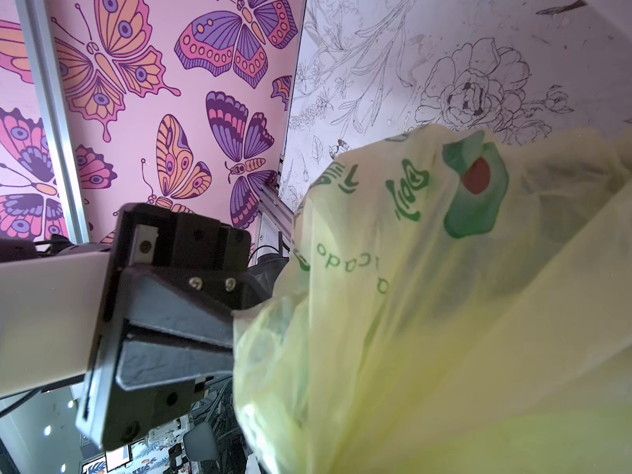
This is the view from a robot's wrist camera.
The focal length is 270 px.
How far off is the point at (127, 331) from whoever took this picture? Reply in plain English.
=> I'd estimate 0.114m.
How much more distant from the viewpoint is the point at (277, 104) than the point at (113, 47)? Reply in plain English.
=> by 0.190m
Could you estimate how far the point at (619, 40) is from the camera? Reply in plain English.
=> Around 0.186m.
